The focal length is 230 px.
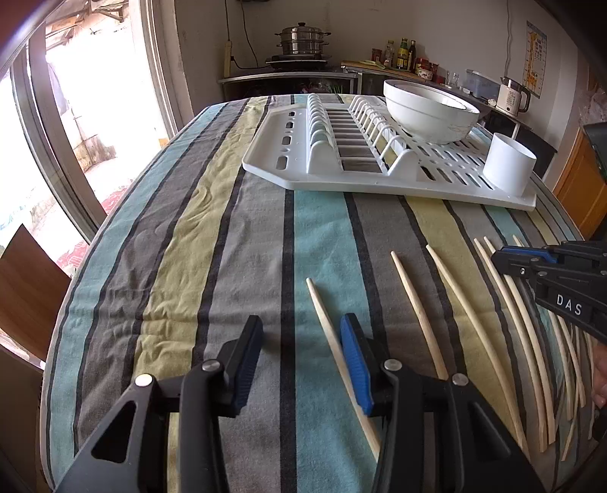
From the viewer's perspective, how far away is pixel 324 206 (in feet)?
0.620

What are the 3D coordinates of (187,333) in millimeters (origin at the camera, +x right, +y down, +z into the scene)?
(-68, 44, 125)

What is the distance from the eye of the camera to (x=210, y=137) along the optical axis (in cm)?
30.6

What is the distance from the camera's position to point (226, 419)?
0.312ft

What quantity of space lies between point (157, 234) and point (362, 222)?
176 mm

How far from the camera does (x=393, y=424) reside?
4.7 centimetres

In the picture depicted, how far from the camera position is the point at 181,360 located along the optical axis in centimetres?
11.5

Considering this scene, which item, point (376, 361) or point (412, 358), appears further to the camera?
point (412, 358)

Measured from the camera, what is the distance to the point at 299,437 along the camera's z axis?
0.295 feet

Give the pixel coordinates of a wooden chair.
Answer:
(27, 288)

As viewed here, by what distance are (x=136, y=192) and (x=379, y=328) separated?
300 mm

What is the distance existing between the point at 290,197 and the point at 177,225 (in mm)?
102

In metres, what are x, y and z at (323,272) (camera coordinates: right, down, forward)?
(0.015, 0.007, 0.150)

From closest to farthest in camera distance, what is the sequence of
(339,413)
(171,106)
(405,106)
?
1. (339,413)
2. (405,106)
3. (171,106)

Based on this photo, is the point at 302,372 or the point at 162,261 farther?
the point at 162,261

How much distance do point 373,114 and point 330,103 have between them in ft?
0.460

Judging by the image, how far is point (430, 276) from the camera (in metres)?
0.144

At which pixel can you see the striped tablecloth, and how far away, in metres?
[228,235], 0.173 metres

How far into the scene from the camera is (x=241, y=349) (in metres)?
0.086
